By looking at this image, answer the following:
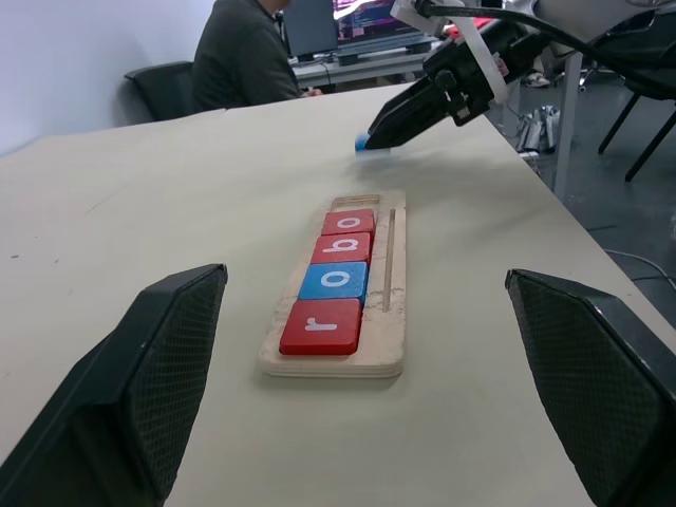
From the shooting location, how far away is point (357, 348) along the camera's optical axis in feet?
0.606

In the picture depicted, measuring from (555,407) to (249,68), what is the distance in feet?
3.317

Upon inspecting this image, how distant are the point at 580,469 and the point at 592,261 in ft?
0.600

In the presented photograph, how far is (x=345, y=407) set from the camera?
168 mm

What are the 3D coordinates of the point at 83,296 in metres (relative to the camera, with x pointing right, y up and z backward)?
(-0.173, -0.028, -0.281)

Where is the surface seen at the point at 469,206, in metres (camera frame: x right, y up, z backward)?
(0.096, 0.035, -0.301)

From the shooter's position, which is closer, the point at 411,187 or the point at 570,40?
the point at 570,40

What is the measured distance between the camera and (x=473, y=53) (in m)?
0.299

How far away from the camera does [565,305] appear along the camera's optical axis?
7.8cm

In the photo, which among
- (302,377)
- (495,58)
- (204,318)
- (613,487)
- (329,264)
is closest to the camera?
(613,487)

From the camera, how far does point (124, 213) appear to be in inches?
15.94

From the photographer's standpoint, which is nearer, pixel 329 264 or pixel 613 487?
pixel 613 487

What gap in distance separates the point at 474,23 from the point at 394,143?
113 mm

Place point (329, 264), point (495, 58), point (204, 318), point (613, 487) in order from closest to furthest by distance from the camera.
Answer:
point (613, 487)
point (204, 318)
point (329, 264)
point (495, 58)

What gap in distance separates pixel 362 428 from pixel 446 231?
15.7 centimetres

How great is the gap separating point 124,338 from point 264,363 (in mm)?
130

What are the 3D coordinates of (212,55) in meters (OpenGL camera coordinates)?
(-0.288, 0.463, -0.953)

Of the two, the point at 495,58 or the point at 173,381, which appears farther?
the point at 495,58

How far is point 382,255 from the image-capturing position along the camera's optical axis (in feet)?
0.822

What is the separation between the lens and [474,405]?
15.8cm

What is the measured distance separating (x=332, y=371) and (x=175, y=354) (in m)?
0.117

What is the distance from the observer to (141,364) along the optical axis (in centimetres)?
6.1

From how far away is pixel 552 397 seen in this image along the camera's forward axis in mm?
82
